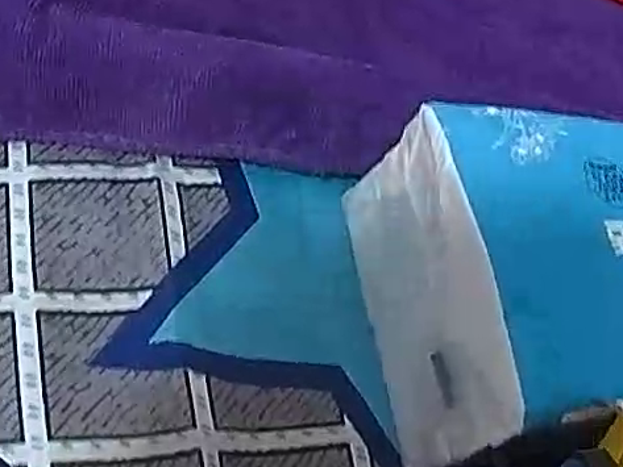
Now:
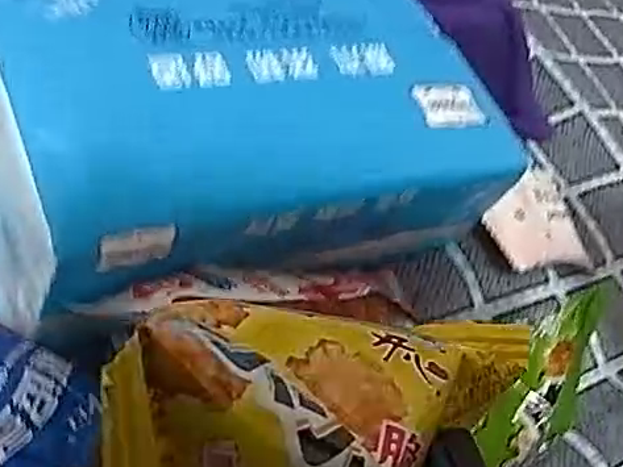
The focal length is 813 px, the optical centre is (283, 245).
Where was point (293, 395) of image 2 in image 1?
out of view
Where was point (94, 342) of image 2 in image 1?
out of view
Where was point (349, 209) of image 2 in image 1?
out of view
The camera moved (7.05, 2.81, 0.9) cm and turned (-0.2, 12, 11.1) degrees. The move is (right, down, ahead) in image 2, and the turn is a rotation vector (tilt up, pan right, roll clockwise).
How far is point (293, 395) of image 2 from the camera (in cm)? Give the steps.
In image 1: out of view, so can't triangulate
Estimated depth ≈ 9.3 cm
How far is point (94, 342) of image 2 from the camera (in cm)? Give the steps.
In image 1: out of view, so can't triangulate
Estimated depth ≈ 20.1 cm
